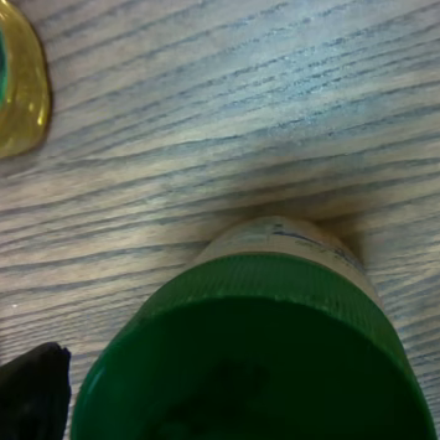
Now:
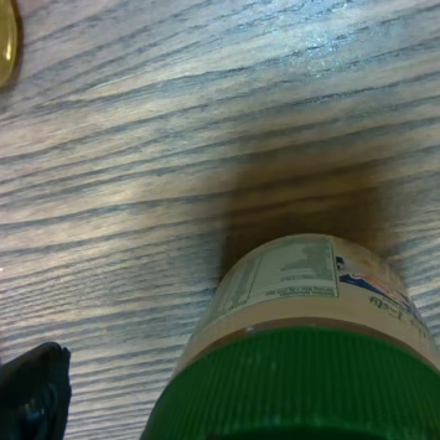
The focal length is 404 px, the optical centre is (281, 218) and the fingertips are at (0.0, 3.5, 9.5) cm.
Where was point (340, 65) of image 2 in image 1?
[317, 135]
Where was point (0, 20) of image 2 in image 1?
[36, 92]
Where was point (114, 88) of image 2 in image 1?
[127, 150]
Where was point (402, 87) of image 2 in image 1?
[368, 154]
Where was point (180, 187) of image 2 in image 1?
[180, 235]
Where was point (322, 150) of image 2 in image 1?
[302, 205]
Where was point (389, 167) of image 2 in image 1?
[359, 221]
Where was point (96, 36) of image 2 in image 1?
[114, 108]
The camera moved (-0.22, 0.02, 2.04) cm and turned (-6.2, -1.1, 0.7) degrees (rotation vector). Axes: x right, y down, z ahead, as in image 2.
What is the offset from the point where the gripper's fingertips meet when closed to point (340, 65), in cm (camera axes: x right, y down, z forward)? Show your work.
Match in image 1: (317, 135)
Lens distortion: small
With the camera's turn undone = (317, 135) rotated by (6.2, 1.1, -0.7) degrees = (325, 88)
Parallax in y = 88 - 65 = 23 px
Pixels from centre = 88 - 218 = -130 px
Depth = (focal length × move down - pixels from centre × move ahead) / parallax = (404 × 0.02 - (-130) × 2.04) / 23 = (8.08 - (-265.2)) / 23 = 273.28 / 23 = 11.9 cm
Right of the camera = (x - centre x) × depth / focal length = (340 - 281) × 11.9 / 404 = 1.7 cm
Down from the camera = (y - centre y) × depth / focal length = (65 - 218) × 11.9 / 404 = -4.5 cm
Offset = (right, down, depth) - fingertips = (1.7, -4.5, 11.9) - (0.0, 3.5, 9.5) = (1.7, -8.0, 2.4) cm
Would closing now pinch that exact spot? no
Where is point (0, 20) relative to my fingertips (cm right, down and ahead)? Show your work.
Match in image 1: (36, 92)
Lens distortion: small
With the camera's turn undone = (36, 92) rotated by (6.2, 1.1, -0.7) degrees = (35, 47)
Parallax in x = 35 - 0 = 35 px
Pixels from centre = 35 - 281 = -246 px
Depth = (focal length × move right - pixels from centre × move ahead) / parallax = (404 × (-0.22) - (-246) × 2.04) / 35 = (-88.88 - (-501.84)) / 35 = 412.96 / 35 = 11.8 cm
Right of the camera = (x - centre x) × depth / focal length = (0 - 281) × 11.8 / 404 = -8.2 cm
Down from the camera = (y - centre y) × depth / focal length = (20 - 218) × 11.8 / 404 = -5.8 cm
Offset = (right, down, depth) - fingertips = (-8.2, -5.8, 11.8) - (0.0, 3.5, 9.5) = (-8.2, -9.3, 2.3) cm
Would closing now pinch that exact spot? no
